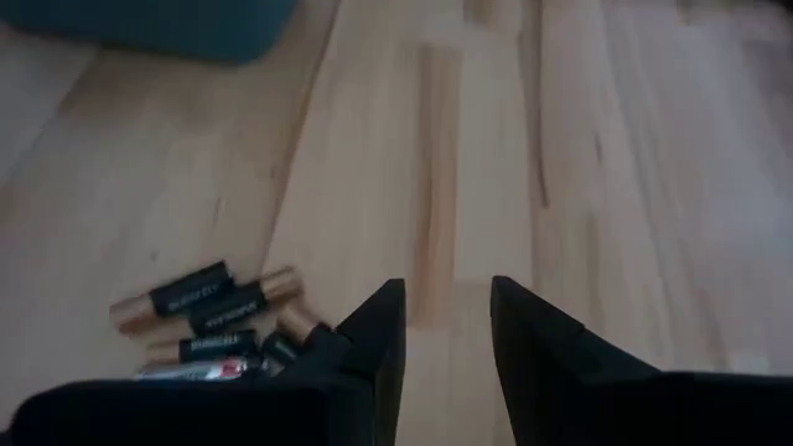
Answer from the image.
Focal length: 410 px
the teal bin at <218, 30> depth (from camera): 22.8 cm
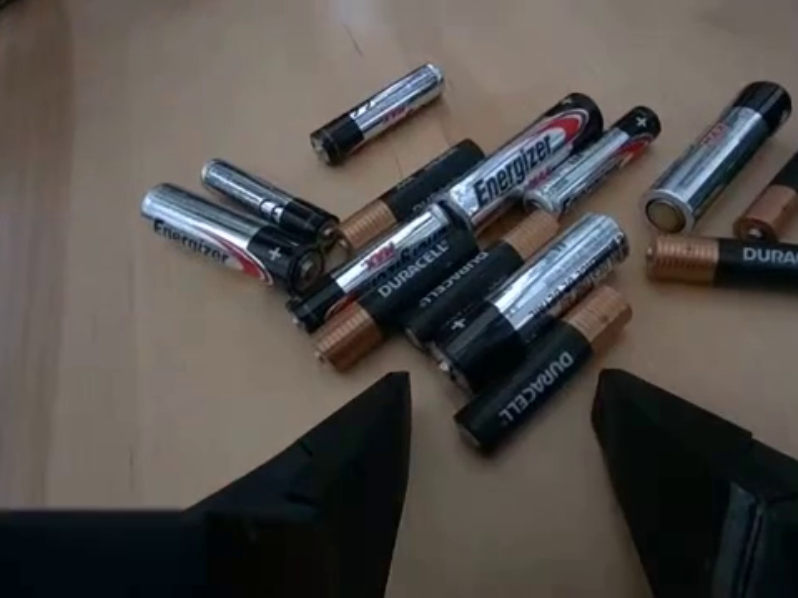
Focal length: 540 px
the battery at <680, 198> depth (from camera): 11.8 cm
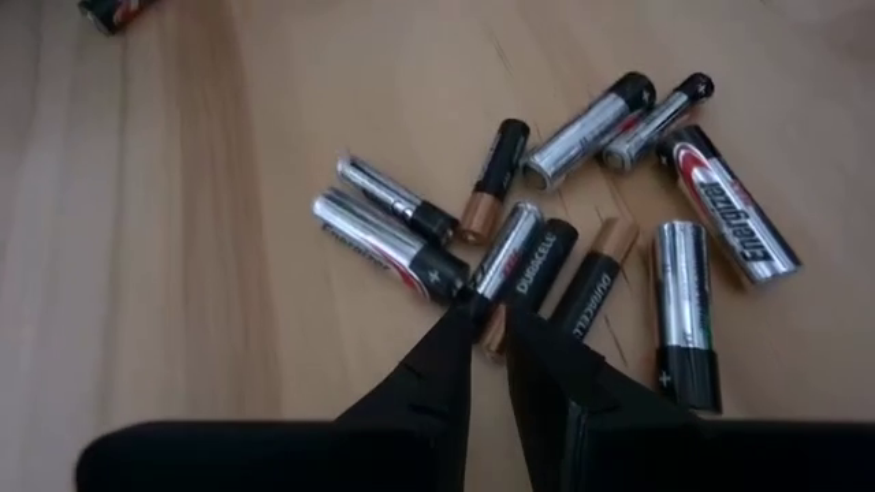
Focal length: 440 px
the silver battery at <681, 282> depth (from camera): 11.1 cm
